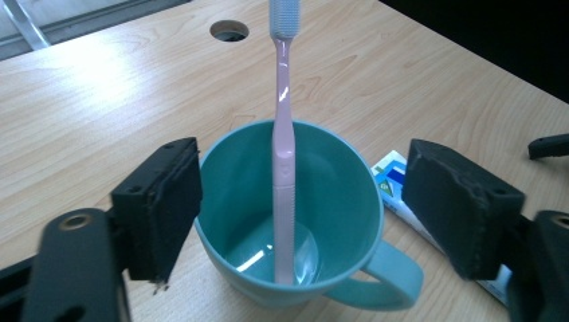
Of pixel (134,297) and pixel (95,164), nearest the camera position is pixel (134,297).
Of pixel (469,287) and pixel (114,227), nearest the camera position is pixel (114,227).
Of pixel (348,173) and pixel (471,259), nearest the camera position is pixel (471,259).
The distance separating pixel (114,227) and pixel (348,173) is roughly 11.6 centimetres.
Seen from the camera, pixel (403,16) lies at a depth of 44.1 centimetres.
